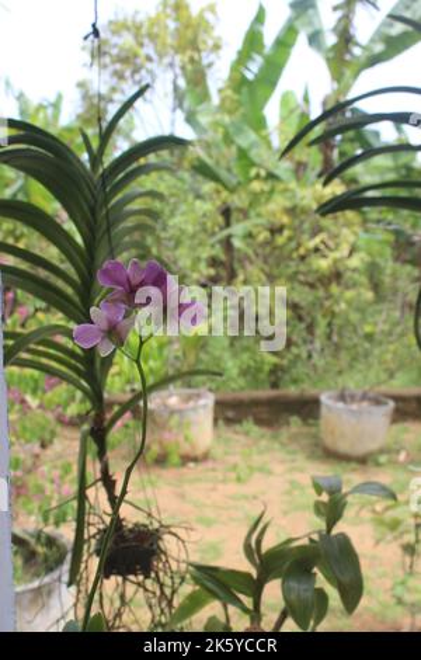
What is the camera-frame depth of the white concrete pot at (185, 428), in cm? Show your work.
Edge pixels: (182, 388), (182, 460)
Actual size across the view ≈ 26.3 cm
Apparent size = 460 - 388 = 72 px
Focal length ≈ 580 px
Distance = focal length · actual size / apparent size = 580 · 26.3 / 72 = 211.9 cm
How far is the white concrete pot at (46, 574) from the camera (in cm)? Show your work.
Edge pixels: (41, 528), (45, 631)
Actual size across the view ≈ 16.5 cm
Apparent size = √((45 - 41)² + (631 - 528)²) = 103 px
Distance = focal length · actual size / apparent size = 580 · 16.5 / 103 = 92.9 cm
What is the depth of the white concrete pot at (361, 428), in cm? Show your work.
Edge pixels: (318, 423), (391, 423)
Actual size across the view ≈ 27.4 cm
Apparent size = 391 - 318 = 73 px
Distance = focal length · actual size / apparent size = 580 · 27.4 / 73 = 217.7 cm
